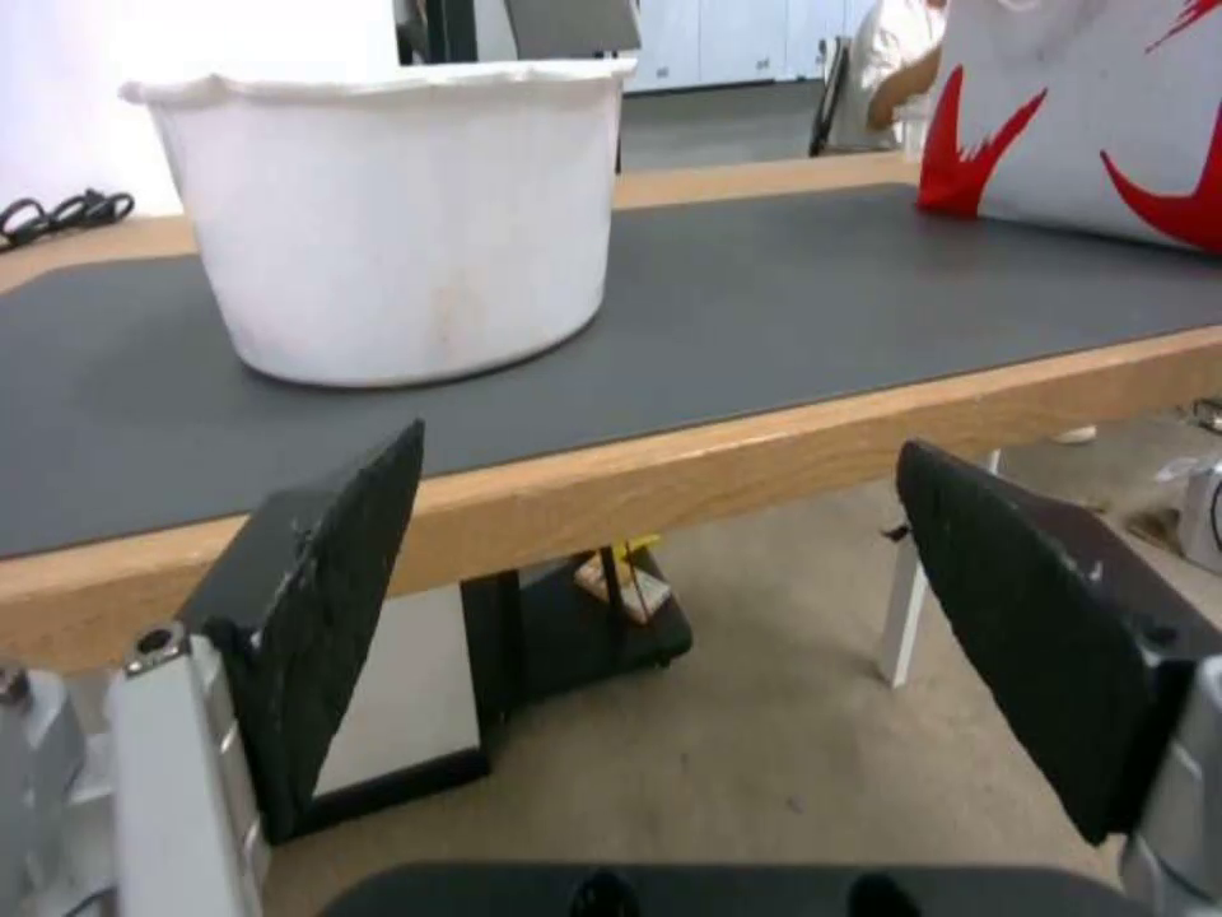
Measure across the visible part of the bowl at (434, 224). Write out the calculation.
Actual span ≈ 18.4 cm
Endpoints: (194, 235), (610, 216)
Span in pixels = sqrt((610 - 194)^2 + (235 - 216)^2) = 416 px
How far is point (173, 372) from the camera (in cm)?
30.6
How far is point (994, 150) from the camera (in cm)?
46.6
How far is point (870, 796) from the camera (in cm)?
103.0
